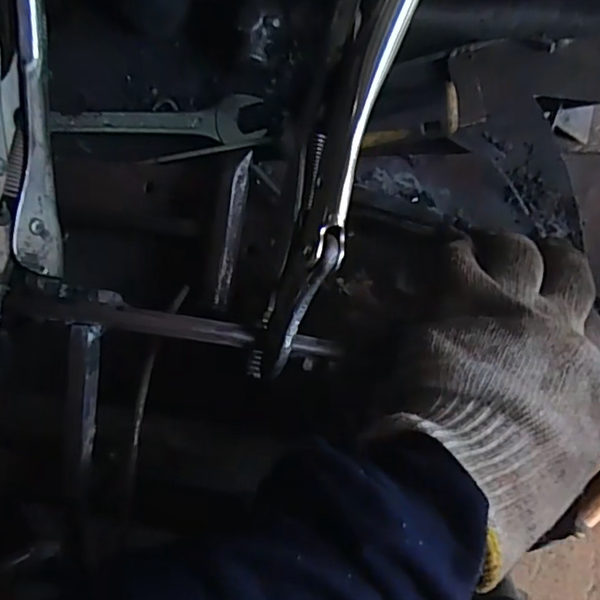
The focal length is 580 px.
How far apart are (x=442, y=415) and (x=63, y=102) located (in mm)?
342

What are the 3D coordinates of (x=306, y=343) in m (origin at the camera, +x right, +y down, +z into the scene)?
(0.003, 0.020, 0.261)

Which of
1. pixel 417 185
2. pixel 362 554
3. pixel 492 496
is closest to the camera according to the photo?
pixel 362 554

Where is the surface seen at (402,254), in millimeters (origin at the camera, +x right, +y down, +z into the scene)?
(59, -26, 341)

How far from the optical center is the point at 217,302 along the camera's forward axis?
1.112 ft

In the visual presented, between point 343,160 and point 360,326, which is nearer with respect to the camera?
point 343,160

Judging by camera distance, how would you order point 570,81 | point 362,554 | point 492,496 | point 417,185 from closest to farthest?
1. point 362,554
2. point 492,496
3. point 417,185
4. point 570,81

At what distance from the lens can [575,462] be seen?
227mm

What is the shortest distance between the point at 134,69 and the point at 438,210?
0.233m

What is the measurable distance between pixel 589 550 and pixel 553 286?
1.052m

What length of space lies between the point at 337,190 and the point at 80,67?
0.920 feet

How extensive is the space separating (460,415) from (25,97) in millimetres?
226

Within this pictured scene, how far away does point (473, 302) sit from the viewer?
25.3 centimetres

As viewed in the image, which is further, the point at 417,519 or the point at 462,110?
the point at 462,110

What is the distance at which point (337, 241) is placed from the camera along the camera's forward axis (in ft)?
0.738

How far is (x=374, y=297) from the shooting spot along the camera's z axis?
347 millimetres

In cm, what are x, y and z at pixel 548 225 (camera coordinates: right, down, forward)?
(14.6, -4.4, 34.9)

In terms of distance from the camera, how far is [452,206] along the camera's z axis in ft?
1.127

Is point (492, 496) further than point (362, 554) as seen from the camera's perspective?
Yes

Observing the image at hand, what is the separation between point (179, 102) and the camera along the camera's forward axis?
39.7cm

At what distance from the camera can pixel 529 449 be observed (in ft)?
0.718

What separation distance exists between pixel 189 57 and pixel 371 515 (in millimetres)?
325

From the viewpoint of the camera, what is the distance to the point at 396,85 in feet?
1.220
